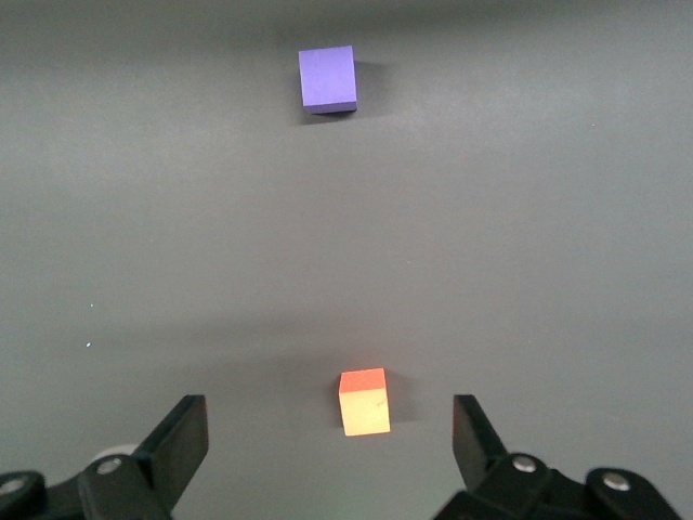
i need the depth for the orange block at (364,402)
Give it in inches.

Roughly 21 inches

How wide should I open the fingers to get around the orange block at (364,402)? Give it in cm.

Roughly 6 centimeters

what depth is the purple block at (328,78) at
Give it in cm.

Roughly 47 centimeters

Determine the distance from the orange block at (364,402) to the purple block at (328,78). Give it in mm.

Roughly 397 millimeters

